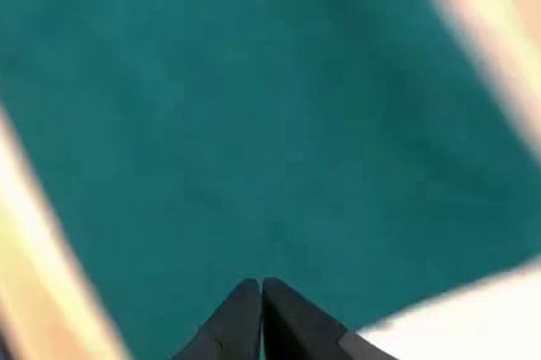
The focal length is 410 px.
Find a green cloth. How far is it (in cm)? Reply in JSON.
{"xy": [270, 137], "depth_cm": 19.9}
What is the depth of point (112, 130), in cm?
23.0
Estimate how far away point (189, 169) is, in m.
0.216
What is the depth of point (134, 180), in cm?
22.8
